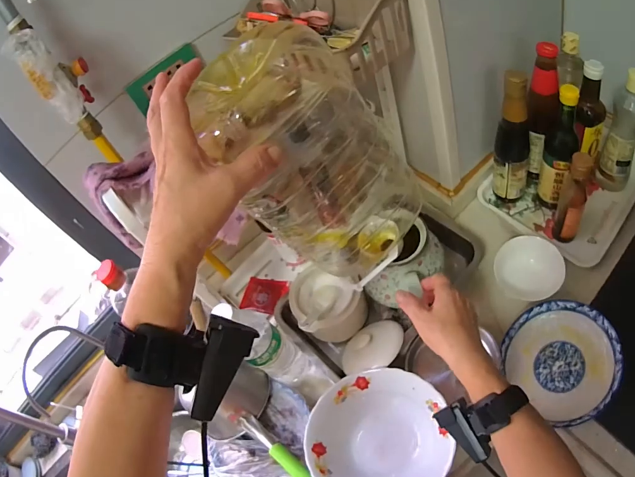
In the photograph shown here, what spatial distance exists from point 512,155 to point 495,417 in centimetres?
42.0

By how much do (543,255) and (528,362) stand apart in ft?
0.528

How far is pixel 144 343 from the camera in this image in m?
0.209

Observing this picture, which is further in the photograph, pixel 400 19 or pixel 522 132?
pixel 522 132

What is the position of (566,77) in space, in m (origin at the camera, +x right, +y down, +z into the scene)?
(0.456, -0.313, 0.574)

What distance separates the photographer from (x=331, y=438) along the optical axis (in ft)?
1.615

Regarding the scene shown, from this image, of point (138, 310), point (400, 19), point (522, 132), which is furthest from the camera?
point (522, 132)

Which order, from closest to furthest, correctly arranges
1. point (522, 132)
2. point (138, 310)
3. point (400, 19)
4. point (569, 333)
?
point (138, 310) → point (400, 19) → point (569, 333) → point (522, 132)

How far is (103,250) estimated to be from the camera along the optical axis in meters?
0.562

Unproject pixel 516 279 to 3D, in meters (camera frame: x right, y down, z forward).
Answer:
(0.292, 0.058, 0.517)

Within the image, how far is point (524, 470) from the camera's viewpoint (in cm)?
26.6

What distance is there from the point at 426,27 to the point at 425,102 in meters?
0.131

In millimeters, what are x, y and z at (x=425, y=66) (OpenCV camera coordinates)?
(136, -228, 460)

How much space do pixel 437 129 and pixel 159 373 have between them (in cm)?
49.5

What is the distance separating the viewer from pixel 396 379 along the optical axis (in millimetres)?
484

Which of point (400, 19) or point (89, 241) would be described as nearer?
point (400, 19)

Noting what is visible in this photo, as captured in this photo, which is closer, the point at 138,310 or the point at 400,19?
the point at 138,310

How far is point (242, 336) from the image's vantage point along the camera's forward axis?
0.850 feet

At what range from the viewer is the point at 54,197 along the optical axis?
542 mm

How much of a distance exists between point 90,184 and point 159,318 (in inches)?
10.88

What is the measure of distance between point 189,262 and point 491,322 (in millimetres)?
467

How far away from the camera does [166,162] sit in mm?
243

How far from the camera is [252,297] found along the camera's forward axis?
2.276 feet
